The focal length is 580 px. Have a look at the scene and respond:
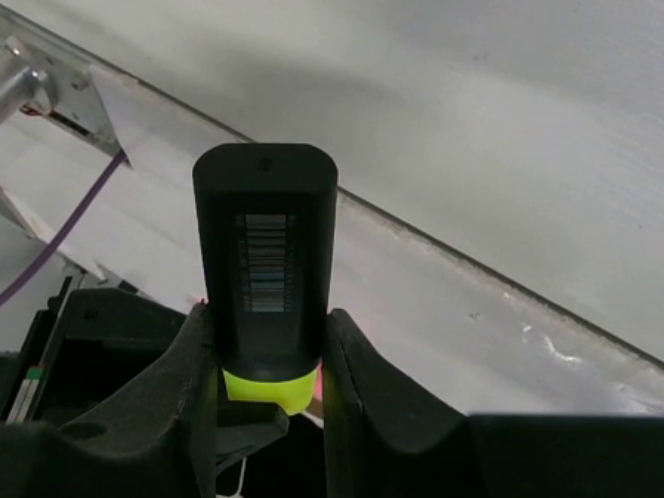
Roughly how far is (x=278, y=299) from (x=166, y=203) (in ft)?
1.32

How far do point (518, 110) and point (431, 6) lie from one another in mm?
51

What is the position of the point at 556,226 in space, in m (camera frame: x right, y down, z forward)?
(0.098, -0.010, 0.262)

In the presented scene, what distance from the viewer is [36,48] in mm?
374

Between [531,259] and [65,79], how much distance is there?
323 millimetres

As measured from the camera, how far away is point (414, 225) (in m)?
0.32

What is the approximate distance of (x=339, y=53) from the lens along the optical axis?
247 millimetres

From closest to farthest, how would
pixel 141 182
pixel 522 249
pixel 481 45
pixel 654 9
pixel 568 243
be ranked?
pixel 654 9
pixel 481 45
pixel 568 243
pixel 522 249
pixel 141 182

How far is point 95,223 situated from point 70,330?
53.2 cm

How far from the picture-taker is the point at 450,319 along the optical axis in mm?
379

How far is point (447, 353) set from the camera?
423 millimetres

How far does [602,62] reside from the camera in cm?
18.8

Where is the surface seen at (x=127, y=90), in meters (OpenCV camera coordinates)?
(-0.131, -0.102, 0.361)

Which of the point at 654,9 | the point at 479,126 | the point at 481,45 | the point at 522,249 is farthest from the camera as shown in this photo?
the point at 522,249

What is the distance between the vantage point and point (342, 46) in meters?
0.24

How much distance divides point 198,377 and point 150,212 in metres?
0.47

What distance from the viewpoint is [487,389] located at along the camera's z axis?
17.14 inches

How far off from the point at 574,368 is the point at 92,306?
0.27 meters

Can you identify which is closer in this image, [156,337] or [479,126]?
[156,337]

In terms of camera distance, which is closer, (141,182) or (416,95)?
(416,95)

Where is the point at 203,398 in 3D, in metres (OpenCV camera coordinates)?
(-0.019, 0.022, 0.085)

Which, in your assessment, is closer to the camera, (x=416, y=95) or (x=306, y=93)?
(x=416, y=95)

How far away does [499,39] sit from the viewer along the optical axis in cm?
20.1
